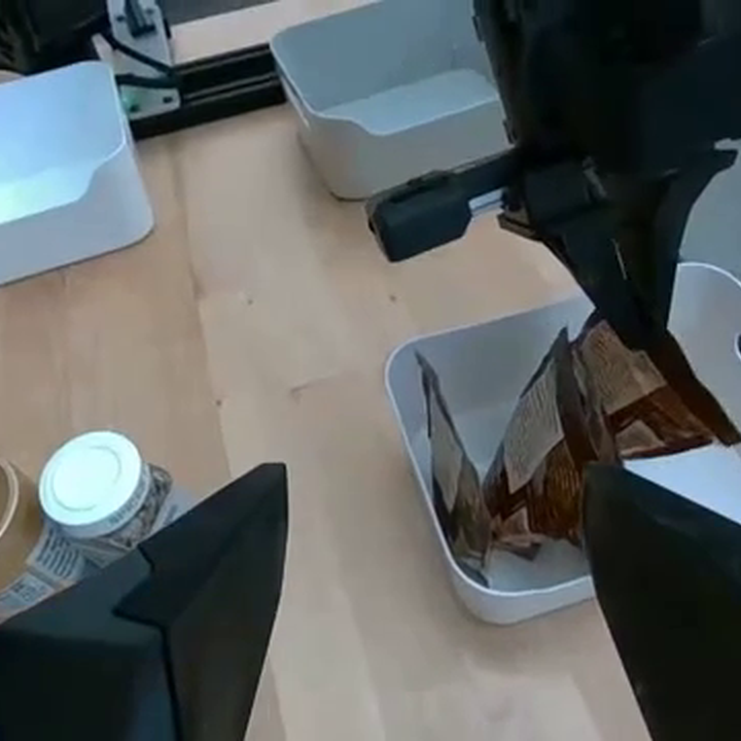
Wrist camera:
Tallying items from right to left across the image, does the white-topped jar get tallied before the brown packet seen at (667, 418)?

No.

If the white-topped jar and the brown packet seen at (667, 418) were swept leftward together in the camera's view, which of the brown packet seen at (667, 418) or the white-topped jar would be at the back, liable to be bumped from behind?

The brown packet.

